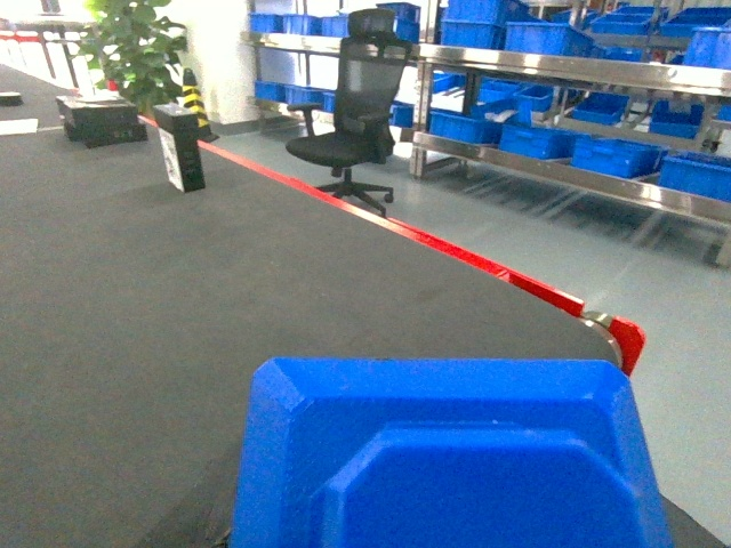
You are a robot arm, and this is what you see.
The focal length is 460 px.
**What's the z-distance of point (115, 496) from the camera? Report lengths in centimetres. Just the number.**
30.4

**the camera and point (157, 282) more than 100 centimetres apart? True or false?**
false

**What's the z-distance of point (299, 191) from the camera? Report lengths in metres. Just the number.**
0.845

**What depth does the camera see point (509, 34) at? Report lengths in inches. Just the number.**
102.3

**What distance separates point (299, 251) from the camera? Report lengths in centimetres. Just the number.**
63.5

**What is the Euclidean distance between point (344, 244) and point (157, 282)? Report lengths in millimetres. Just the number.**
248

